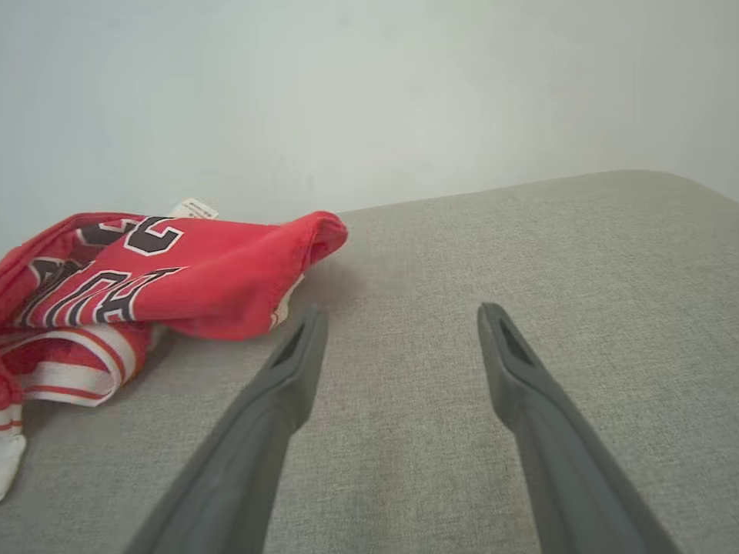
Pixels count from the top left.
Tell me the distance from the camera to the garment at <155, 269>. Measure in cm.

24.5

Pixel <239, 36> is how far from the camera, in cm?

52.8

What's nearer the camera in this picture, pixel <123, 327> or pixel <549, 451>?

pixel <549, 451>

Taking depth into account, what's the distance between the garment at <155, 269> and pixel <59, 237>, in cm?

6.4

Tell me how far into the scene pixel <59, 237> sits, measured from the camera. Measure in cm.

25.2

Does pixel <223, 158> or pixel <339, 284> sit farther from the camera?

pixel <223, 158>

